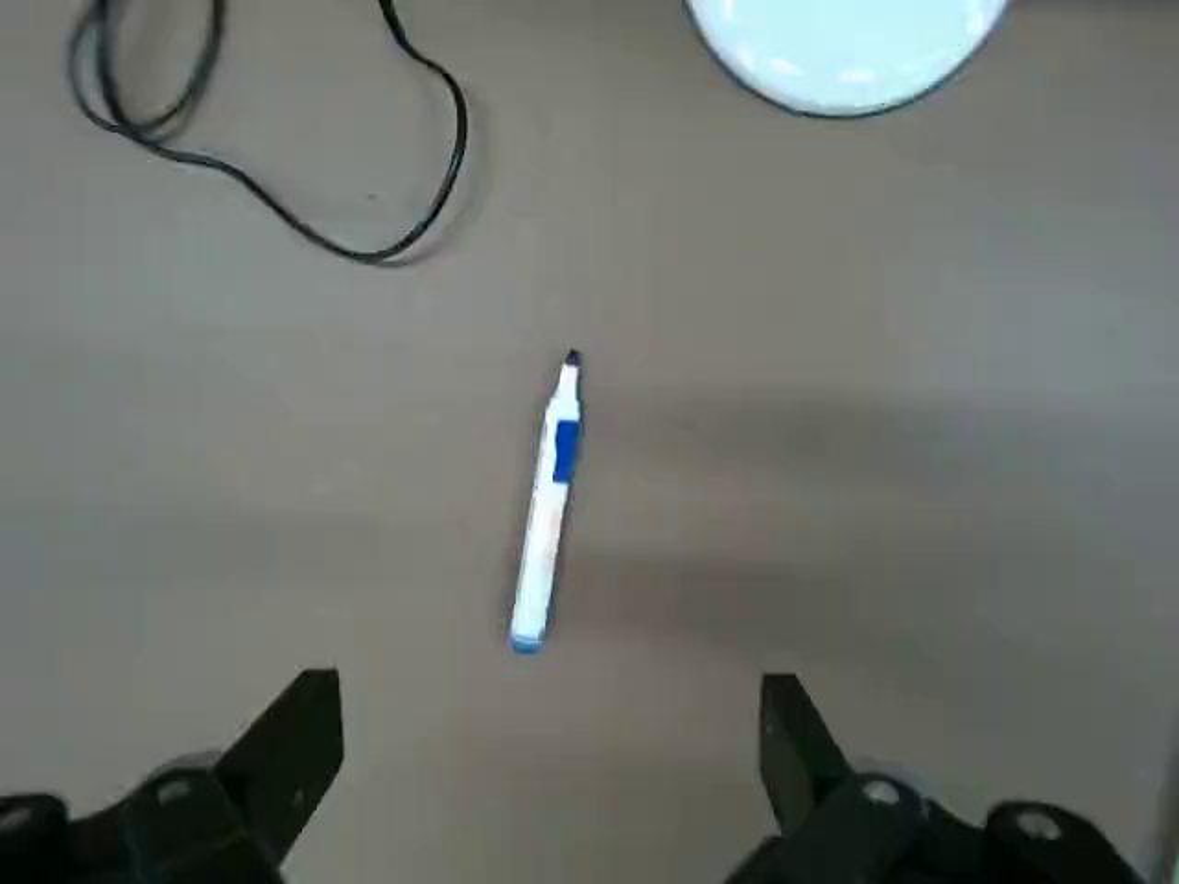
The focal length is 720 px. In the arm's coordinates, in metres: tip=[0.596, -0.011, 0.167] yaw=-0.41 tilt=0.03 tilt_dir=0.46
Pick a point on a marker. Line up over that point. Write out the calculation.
Marker: at (562, 415)
Spot straight below the gripper: (574, 523)
Error right in the picture: about -0.005 m
Error up in the picture: about 0.050 m
Picture right, in the arm's axes = (cos(yaw), sin(yaw)) = (cos(-0.41), sin(-0.41)) = (0.917, -0.399)
Picture up, in the arm's axes = (-sin(yaw), cos(yaw)) = (0.399, 0.917)
Move = error right * picture right + error up * picture up = -0.005 * (0.917, -0.399) + 0.050 * (0.399, 0.917) = (0.015, 0.048) m
New position = tip + move = (0.596, -0.011) + (0.015, 0.048) = (0.611, 0.037) m
Distance to move = sqrt(0.015^2 + 0.048^2) = 0.050 m
Already lined up (within 0.02 m)? 0.050 >= 0.02, so no
